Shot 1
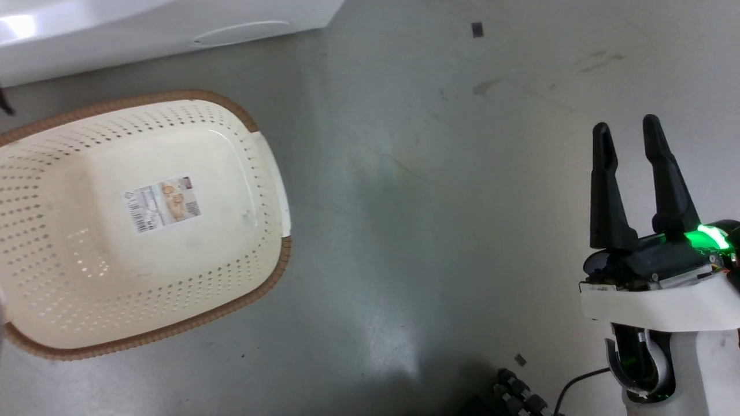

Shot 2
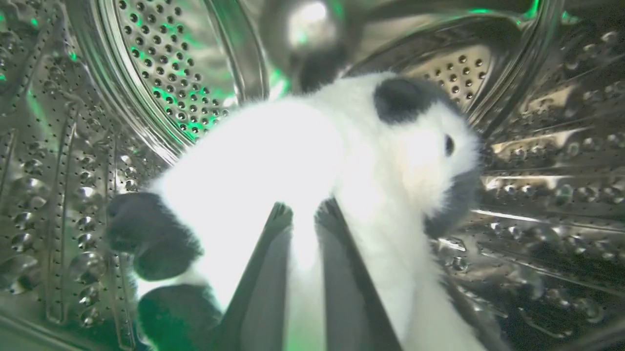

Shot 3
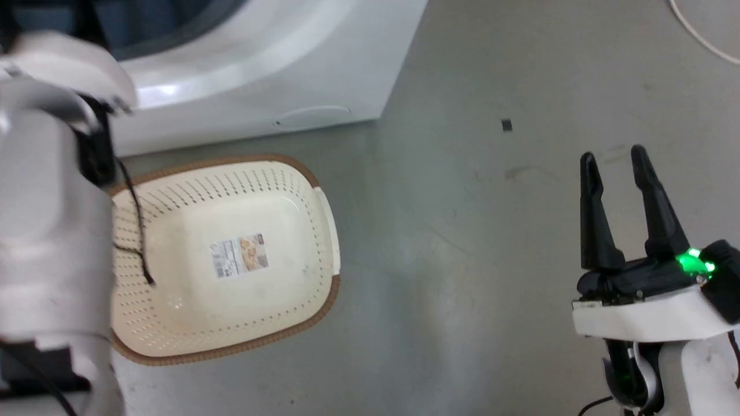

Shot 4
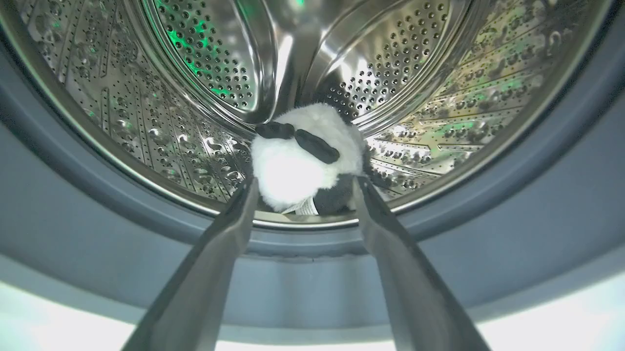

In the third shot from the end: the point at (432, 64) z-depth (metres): 0.299
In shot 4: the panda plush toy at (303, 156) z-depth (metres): 0.251
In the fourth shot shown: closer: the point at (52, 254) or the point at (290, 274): point at (52, 254)
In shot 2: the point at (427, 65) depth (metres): 0.301
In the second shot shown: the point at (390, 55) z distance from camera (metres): 0.299
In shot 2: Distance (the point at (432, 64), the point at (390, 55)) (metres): 0.055
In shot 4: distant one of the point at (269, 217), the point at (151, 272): point at (269, 217)
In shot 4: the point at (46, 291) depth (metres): 0.111
